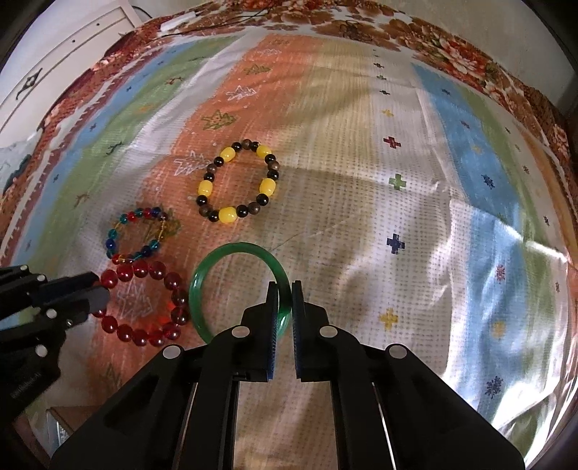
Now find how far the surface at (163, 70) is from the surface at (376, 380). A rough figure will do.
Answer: about 52 centimeters
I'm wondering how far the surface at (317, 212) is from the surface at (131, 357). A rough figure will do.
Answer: about 19 centimeters
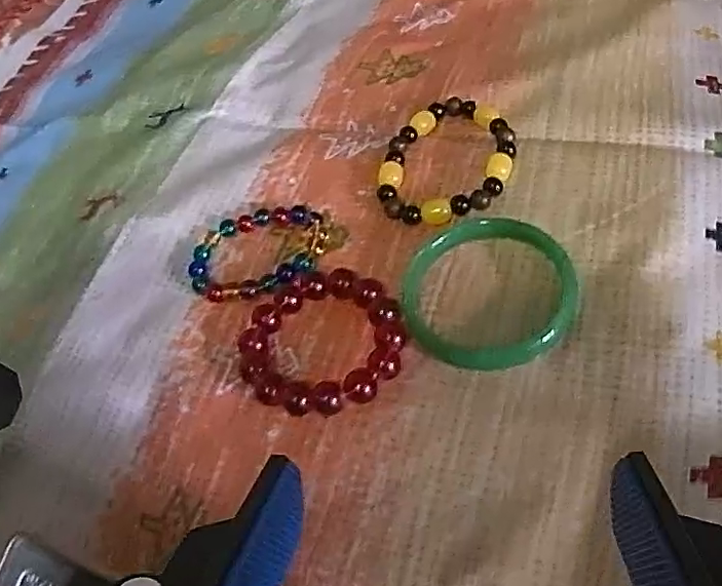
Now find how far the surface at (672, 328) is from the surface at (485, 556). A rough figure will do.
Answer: about 11 centimeters
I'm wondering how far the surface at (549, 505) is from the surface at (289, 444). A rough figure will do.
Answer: about 10 centimeters
